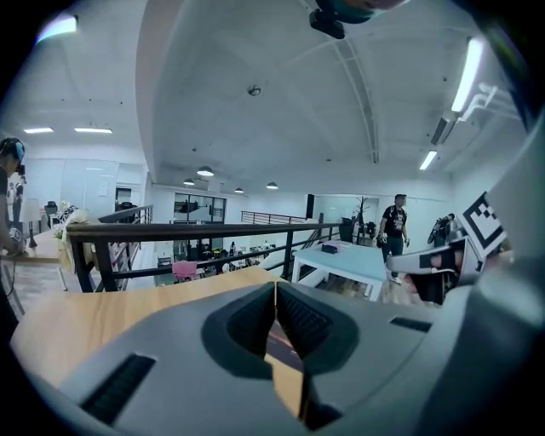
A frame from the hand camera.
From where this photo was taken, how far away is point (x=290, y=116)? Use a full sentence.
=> The camera sees point (x=290, y=116) at a depth of 2.6 m.
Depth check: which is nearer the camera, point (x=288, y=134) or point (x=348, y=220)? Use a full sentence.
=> Of the two, point (x=288, y=134) and point (x=348, y=220), the one nearest the camera is point (x=348, y=220).
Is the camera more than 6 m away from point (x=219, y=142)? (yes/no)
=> no
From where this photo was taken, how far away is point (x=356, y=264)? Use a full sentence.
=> Seen from the camera, point (x=356, y=264) lies at a depth of 0.9 m.
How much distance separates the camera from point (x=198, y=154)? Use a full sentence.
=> The range from the camera to point (x=198, y=154) is 4.4 m.
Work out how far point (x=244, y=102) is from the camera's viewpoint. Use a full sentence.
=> Seen from the camera, point (x=244, y=102) lies at a depth of 2.2 m.
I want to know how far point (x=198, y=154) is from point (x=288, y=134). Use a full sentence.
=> The direct distance between point (x=198, y=154) and point (x=288, y=134) works out to 3.6 m.
